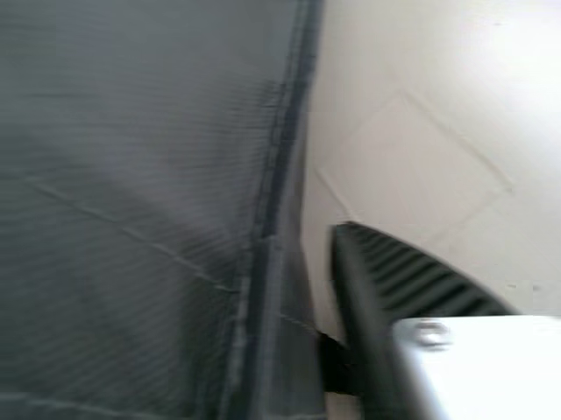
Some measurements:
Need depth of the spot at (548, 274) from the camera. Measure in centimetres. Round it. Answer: Depth: 10 cm.
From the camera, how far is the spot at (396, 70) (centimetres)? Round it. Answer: Roughly 15 cm.
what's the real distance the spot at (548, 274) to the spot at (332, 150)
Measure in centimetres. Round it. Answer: Somewhere around 9 cm.
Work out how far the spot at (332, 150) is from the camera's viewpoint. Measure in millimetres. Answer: That's 162 mm.
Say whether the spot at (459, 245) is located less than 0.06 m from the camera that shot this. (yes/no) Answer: No.
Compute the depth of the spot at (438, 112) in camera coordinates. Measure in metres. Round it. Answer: I'd estimate 0.14 m.
